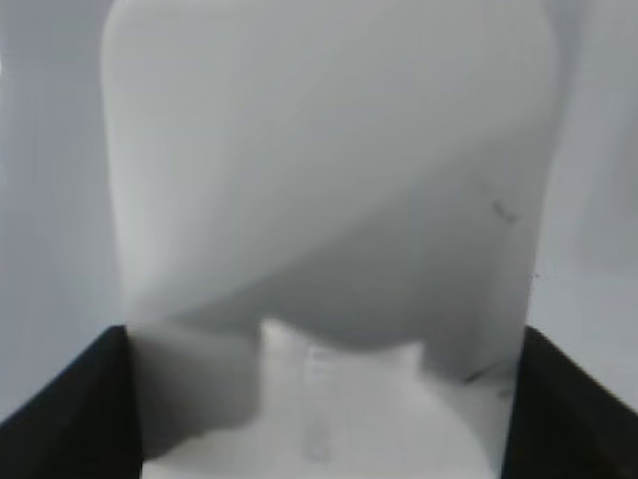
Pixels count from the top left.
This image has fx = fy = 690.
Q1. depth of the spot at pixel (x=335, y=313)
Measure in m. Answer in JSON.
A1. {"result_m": 0.103}

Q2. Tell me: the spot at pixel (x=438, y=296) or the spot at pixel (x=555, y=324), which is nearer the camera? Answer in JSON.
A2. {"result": "spot at pixel (x=438, y=296)"}

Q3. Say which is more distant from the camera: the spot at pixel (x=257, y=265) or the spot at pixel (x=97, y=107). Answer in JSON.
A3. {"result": "spot at pixel (x=97, y=107)"}

